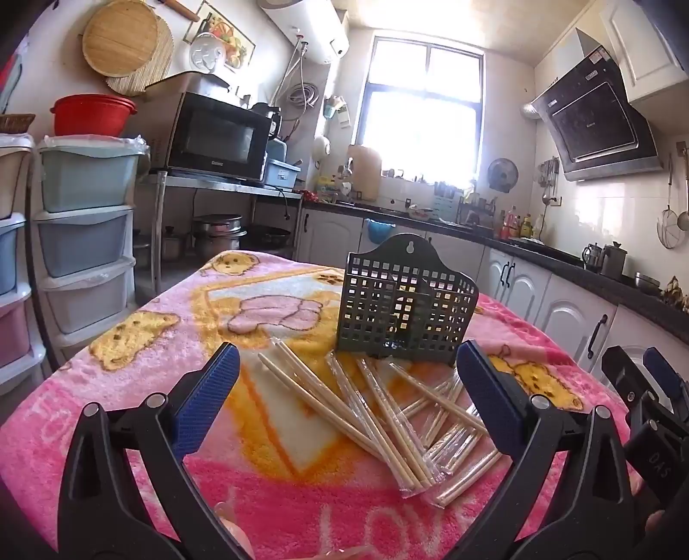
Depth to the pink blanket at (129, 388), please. 0.178 metres.
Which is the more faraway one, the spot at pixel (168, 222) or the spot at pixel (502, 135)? The spot at pixel (502, 135).
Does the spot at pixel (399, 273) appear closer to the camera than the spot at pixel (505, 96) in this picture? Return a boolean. True
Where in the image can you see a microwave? (215, 138)
